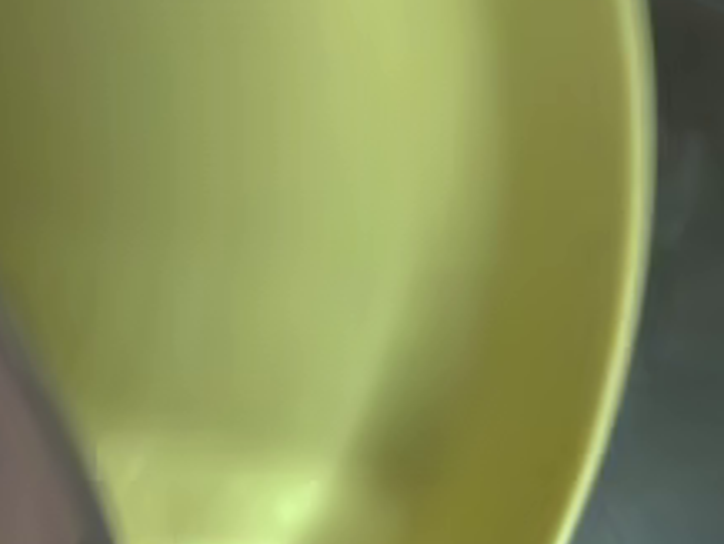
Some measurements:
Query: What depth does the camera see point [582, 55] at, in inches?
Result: 4.5 in
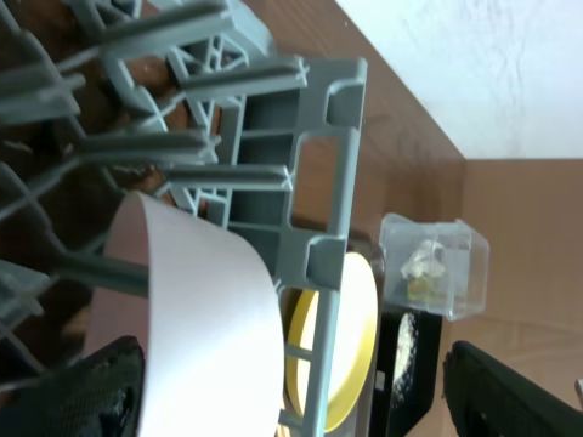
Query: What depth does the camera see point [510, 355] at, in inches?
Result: 37.9 in
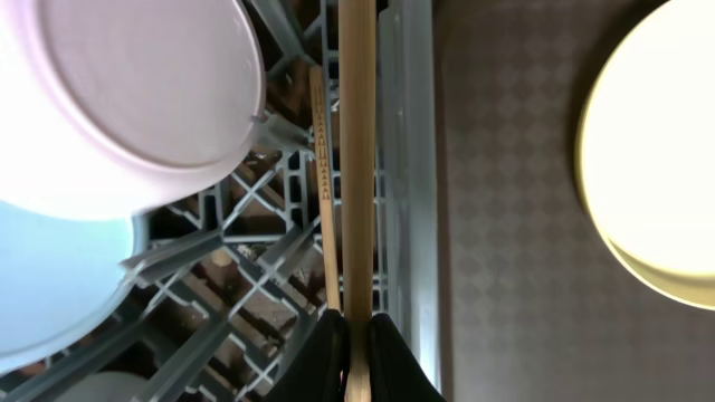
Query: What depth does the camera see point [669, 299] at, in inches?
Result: 8.9 in
